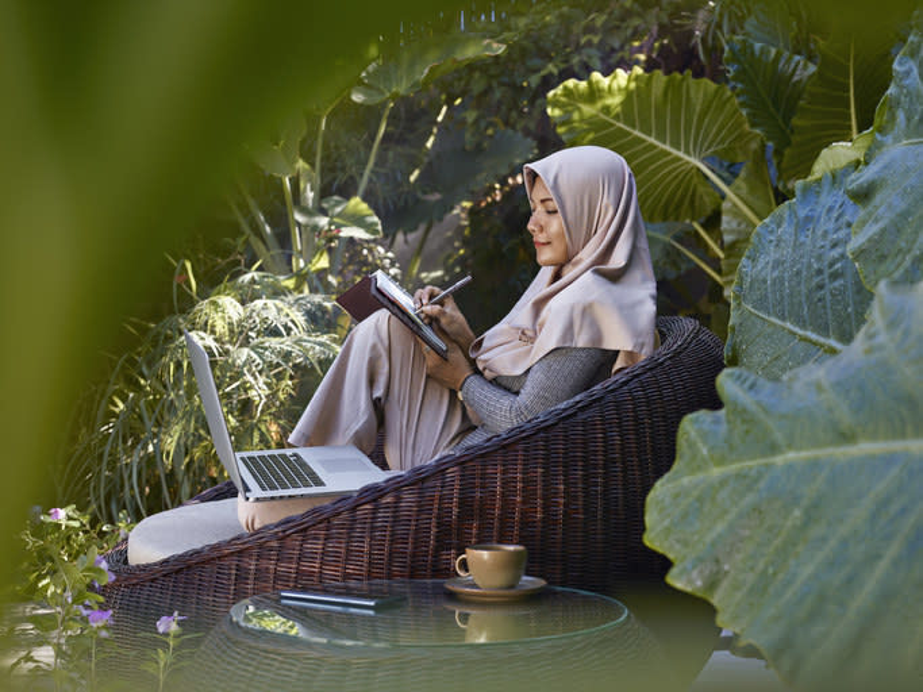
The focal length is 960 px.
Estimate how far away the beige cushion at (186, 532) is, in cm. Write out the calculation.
Endpoints: (126, 547), (238, 513)
Actual size ≈ 23.6 cm
Size in the image = sqrt((238 - 126)^2 + (547 - 513)^2) = 117 px
Distance = focal length * actual size / size in the image = 960 * 23.6 / 117 = 193.6 cm
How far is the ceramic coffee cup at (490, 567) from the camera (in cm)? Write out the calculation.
Endpoints: (454, 566), (526, 566)
Actual size ≈ 9.8 cm
Size in the image = 526 - 454 = 72 px
Distance = focal length * actual size / size in the image = 960 * 9.8 / 72 = 130.7 cm
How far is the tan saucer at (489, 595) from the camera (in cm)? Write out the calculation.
Endpoints: (443, 587), (548, 585)
Actual size ≈ 14.4 cm
Size in the image = sqrt((548 - 443)^2 + (587 - 585)^2) = 105 px
Distance = focal length * actual size / size in the image = 960 * 14.4 / 105 = 131.7 cm
